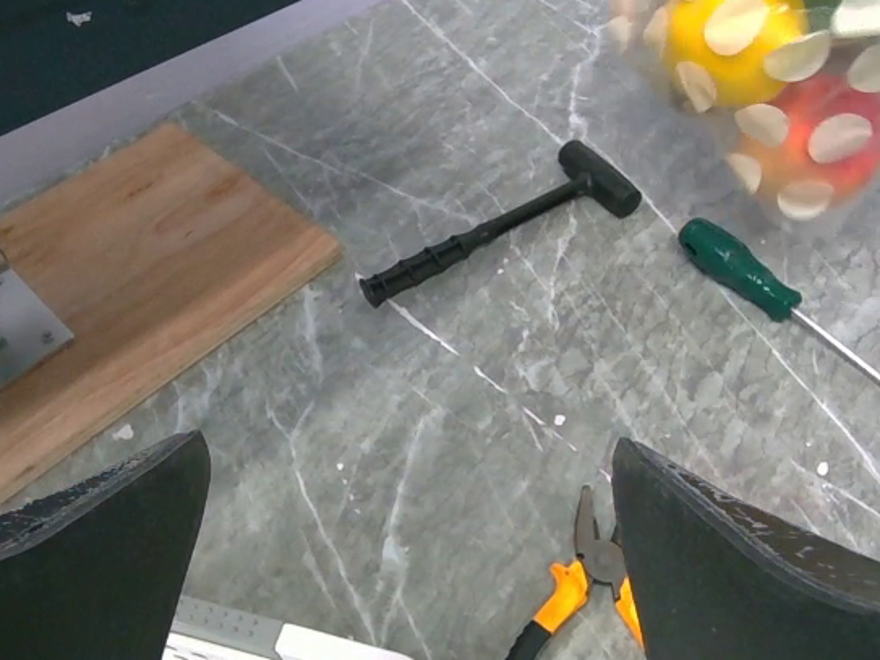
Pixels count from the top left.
the green-handled screwdriver at (718, 252) horizontal side vs hand = right
forward gap from the jaw tips along the gripper's pointing direction to the green-handled screwdriver at (718, 252) (cm) = 25.9
